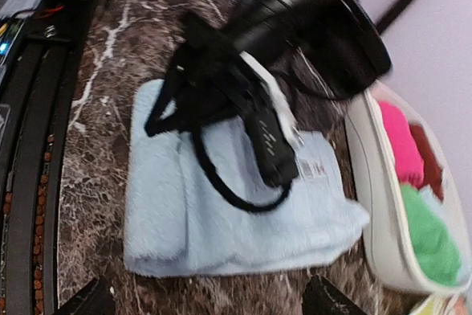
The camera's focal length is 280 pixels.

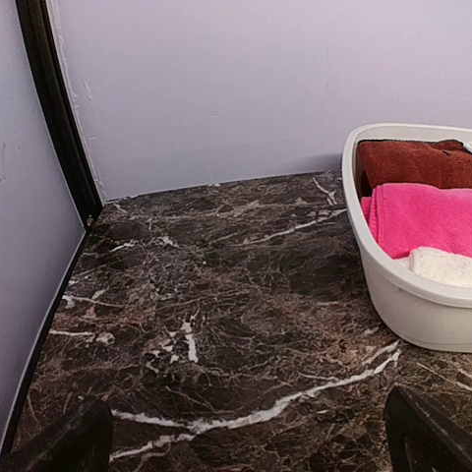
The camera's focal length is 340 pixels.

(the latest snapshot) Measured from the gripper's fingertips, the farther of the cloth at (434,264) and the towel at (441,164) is the towel.
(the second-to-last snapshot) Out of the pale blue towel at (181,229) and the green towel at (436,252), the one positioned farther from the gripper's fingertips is the green towel.
